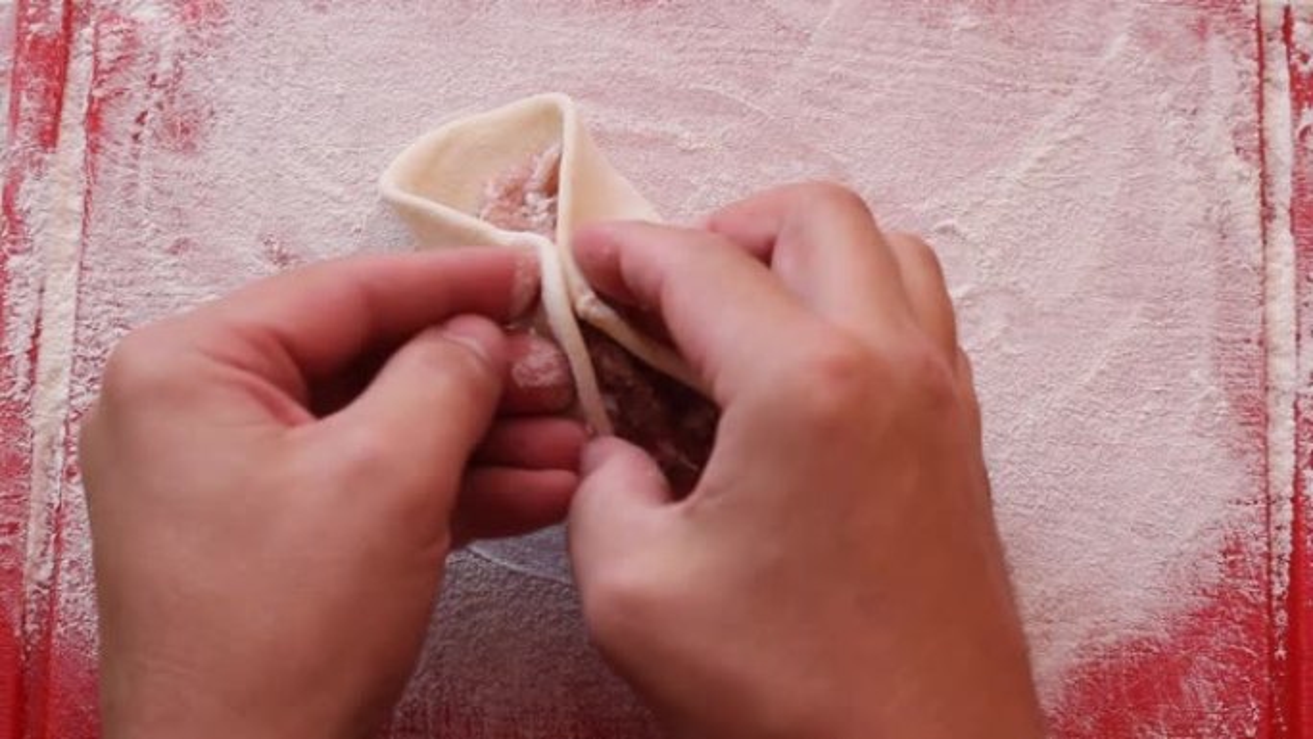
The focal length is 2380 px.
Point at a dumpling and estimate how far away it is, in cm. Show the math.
Location: (542, 214)
Edge pixels: (461, 121), (699, 471)
Apparent span = sqrt((699 - 461)**2 + (471 - 121)**2) = 423 px
Real span ~ 8.5 cm
Depth = focal length * real span / apparent span = 2380 * 8.5 / 423 = 47.8 cm
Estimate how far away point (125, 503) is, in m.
0.423
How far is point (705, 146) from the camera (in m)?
0.521
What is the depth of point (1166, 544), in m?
0.506
